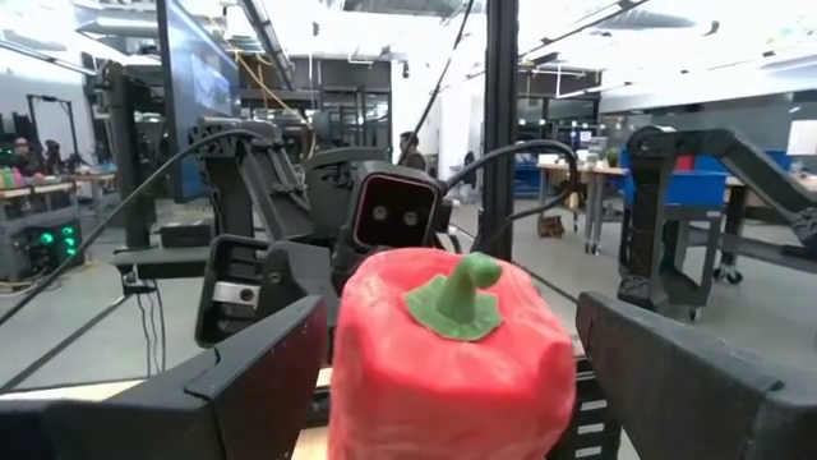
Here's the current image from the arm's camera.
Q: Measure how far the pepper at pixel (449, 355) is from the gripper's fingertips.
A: 1.8 cm
